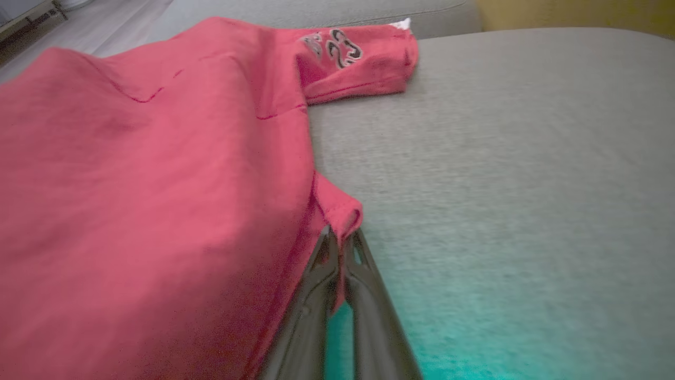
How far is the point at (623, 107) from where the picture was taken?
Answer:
14.3 cm.
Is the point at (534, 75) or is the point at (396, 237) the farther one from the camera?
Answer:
The point at (534, 75).
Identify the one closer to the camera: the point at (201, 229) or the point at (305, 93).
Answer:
The point at (201, 229).
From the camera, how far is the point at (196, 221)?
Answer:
8.9 cm.
